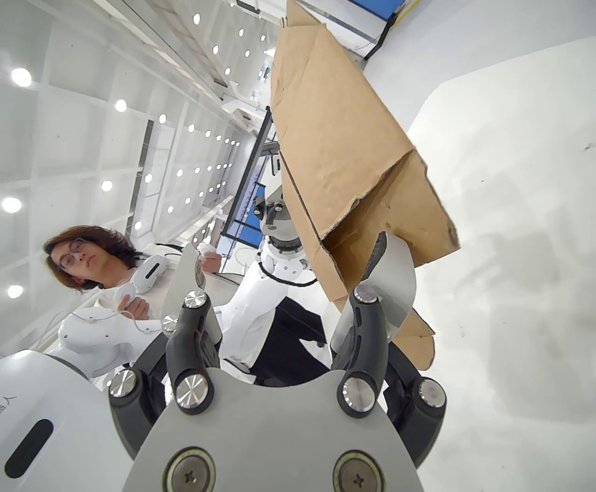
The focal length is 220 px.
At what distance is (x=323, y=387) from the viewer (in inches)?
2.41

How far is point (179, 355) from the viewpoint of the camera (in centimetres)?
6.8

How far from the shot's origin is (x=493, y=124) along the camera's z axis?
10.77 inches

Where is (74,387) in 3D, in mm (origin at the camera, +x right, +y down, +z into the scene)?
(-305, 217, 300)

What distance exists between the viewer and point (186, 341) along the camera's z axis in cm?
7.3

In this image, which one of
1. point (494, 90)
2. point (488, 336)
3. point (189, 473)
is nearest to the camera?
point (189, 473)

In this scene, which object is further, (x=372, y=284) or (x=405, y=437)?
(x=372, y=284)

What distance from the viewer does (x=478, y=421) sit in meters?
0.18

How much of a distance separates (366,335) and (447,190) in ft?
1.16

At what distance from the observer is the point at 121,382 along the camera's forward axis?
69 millimetres

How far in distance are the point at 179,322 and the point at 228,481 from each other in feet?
0.16

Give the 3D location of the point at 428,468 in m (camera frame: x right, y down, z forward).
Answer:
(0.152, 0.237, 0.201)

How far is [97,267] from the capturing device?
735mm

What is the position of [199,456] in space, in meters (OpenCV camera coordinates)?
(-0.020, 0.052, 0.050)

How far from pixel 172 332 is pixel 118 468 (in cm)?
37.6

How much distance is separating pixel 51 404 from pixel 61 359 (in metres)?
0.11

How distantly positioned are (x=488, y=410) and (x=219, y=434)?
0.26 meters

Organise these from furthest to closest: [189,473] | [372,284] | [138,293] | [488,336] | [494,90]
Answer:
[138,293] → [494,90] → [488,336] → [372,284] → [189,473]

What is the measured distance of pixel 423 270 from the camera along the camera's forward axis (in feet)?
1.03

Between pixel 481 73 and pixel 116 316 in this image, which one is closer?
pixel 481 73

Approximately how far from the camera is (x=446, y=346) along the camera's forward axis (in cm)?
24.0

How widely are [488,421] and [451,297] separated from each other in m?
0.13

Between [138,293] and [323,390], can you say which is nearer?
[323,390]
